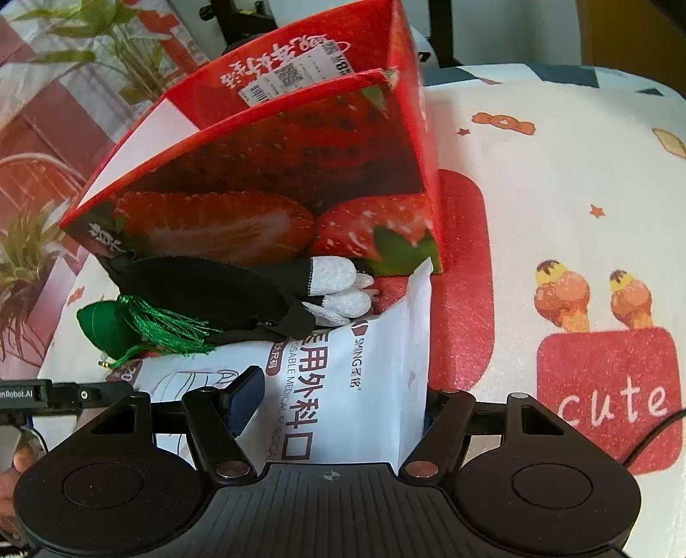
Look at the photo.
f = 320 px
Camera distance of the point at [138, 358]? Use a full sentence. -> The depth at the point at [138, 358] is 244 millimetres.
how far is it the point at [101, 96] to the point at [526, 435]
Use a full sentence. -> The Euclidean distance from the point at [101, 96] to the point at [526, 435] measures 772 millimetres.
More than 73 millimetres between the camera and the point at [574, 252]? -> Yep.
What's the camera depth reading for the point at [502, 264]? Use a full sentence. -> The point at [502, 264] lies at roughly 169 millimetres from the camera.
From the camera, how far is the point at [101, 96]? Use a full sentence. -> The point at [101, 96] is at a depth of 426 millimetres.
What's the distance from my viewpoint to the point at [489, 336]? Use a full sentence. -> The distance between the lens and the point at [489, 336] is 154 millimetres.
Compute the depth of the point at [526, 435] in camera coordinates. Use a full sentence. -> The range from the camera to the point at [526, 435] is 65 millimetres.
